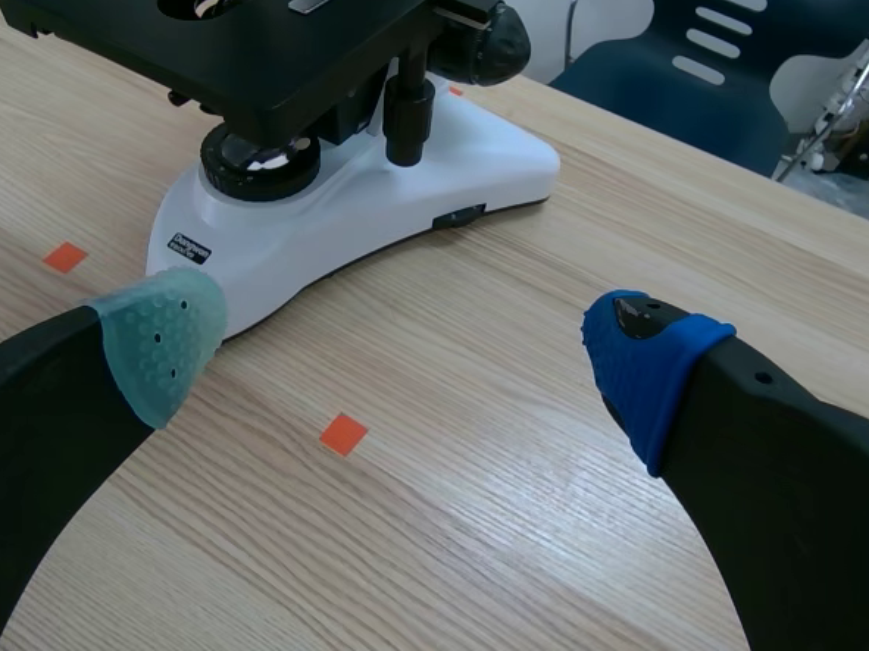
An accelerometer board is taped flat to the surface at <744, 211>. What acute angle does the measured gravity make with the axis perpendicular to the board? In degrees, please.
0
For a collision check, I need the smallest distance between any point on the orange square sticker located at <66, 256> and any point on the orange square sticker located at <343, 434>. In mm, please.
196
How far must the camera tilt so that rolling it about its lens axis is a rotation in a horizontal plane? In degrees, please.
34
